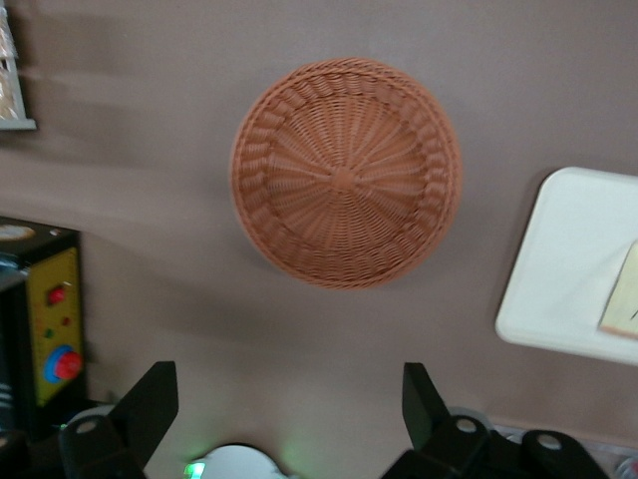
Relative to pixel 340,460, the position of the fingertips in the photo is higher.
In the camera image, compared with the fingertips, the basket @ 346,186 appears higher.
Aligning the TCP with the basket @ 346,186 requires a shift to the right.
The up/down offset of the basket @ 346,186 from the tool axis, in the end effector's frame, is 7 cm up.
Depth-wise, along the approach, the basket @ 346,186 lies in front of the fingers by 39 cm.
